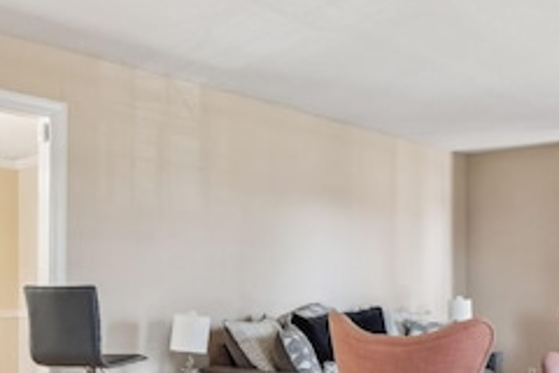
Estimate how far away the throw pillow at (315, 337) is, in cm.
505.5
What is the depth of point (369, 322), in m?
5.699
